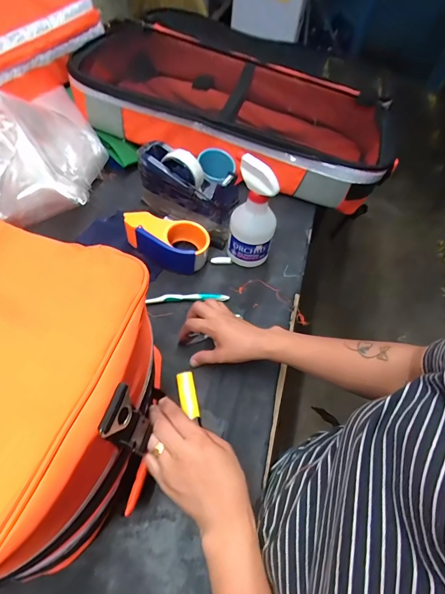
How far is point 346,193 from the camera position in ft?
2.338

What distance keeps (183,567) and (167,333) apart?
11.72 inches

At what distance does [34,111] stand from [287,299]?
576mm

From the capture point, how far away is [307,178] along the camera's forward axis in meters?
0.705

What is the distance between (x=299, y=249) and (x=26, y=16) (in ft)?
2.689

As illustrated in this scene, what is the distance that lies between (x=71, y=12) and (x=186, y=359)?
866 millimetres

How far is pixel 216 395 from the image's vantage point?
19.05 inches

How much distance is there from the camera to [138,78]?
2.885 ft

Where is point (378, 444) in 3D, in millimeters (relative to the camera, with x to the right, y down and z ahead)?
(114, 107, 239)

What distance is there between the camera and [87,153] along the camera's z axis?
0.614 meters

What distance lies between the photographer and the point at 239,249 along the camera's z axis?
0.580m

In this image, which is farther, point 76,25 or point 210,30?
point 210,30

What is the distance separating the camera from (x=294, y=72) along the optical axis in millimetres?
806

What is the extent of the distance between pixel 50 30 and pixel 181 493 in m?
0.941

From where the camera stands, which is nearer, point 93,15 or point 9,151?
point 9,151

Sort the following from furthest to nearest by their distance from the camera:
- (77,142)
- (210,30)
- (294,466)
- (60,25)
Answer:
(210,30) > (60,25) > (77,142) > (294,466)

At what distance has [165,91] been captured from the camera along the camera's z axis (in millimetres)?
696

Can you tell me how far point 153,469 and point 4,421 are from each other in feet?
0.500

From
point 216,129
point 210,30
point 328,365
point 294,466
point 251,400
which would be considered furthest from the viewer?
point 210,30

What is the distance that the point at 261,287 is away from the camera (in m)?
0.588

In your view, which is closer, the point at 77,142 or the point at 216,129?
the point at 77,142

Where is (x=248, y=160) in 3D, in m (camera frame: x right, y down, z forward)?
(0.038, -0.202, 0.491)

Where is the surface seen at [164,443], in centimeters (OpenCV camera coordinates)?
(-6.0, 15.1, 33.8)
